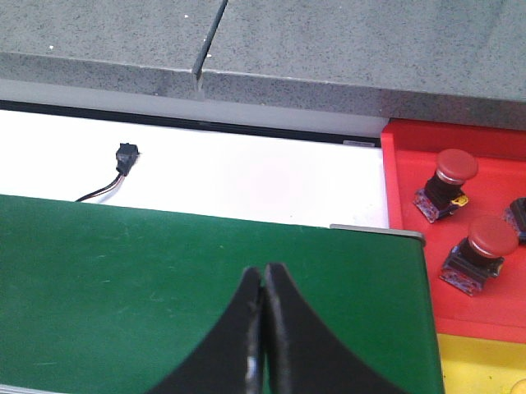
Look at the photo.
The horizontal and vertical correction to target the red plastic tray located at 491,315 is 20 centimetres to the right and 16 centimetres down.
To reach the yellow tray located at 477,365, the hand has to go right.
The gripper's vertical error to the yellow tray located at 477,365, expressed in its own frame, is 18 centimetres down.
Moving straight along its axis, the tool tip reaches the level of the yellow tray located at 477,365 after 17 centimetres.
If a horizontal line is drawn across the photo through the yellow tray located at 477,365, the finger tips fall above it.
